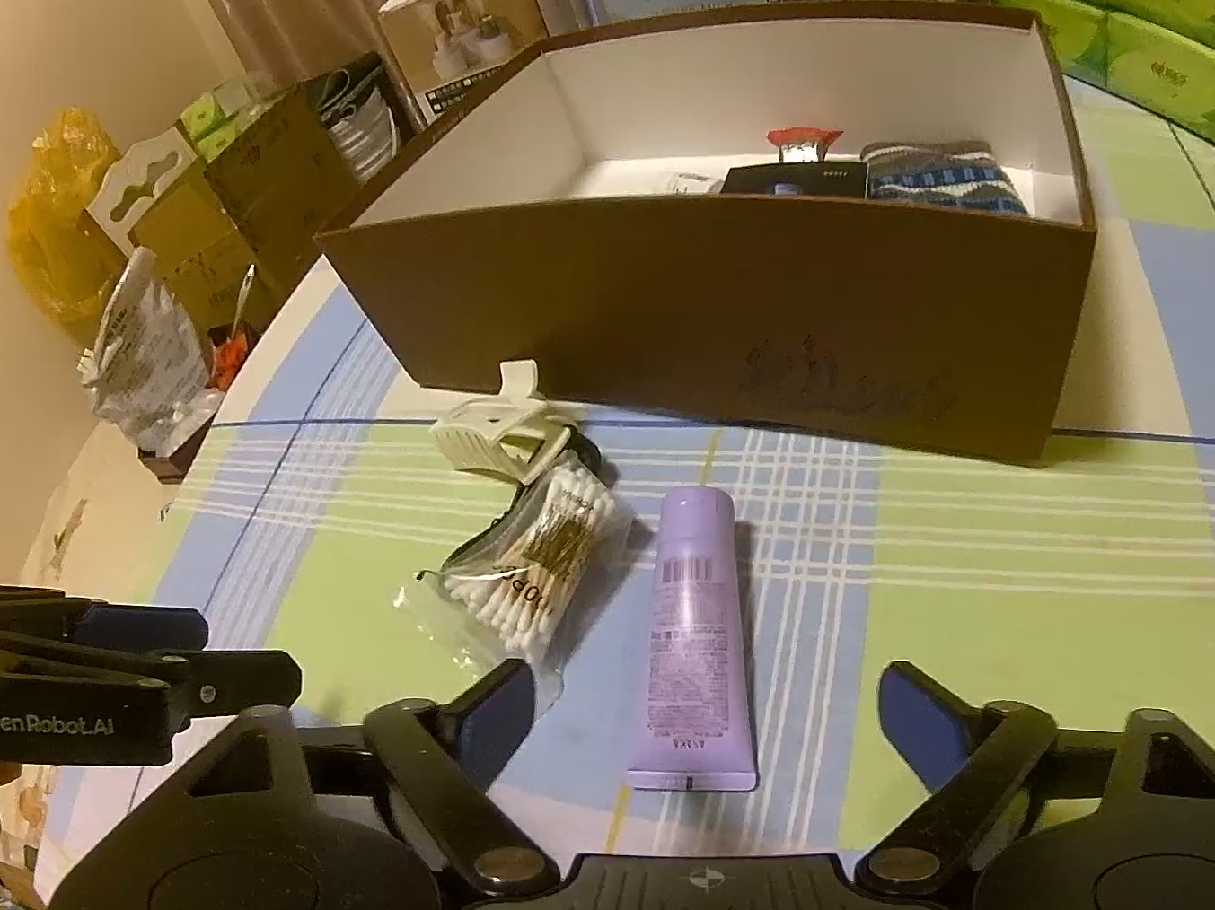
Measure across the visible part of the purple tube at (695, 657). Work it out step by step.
Physical size ≈ 11.2 cm
Endpoints: (692, 790), (701, 486)
Size in the image = sqrt((701 - 692)^2 + (790 - 486)^2) = 304 px
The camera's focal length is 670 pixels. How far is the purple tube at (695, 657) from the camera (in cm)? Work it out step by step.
Distance from the camera = focal length * physical size / size in the image = 670 * 11.2 / 304 = 24.7 cm
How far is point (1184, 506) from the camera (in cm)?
22.8
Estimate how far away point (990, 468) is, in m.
0.261
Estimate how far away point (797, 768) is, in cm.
21.4
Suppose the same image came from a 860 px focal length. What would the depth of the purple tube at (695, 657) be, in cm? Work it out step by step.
Distance from the camera = focal length * physical size / size in the image = 860 * 11.2 / 304 = 31.7 cm
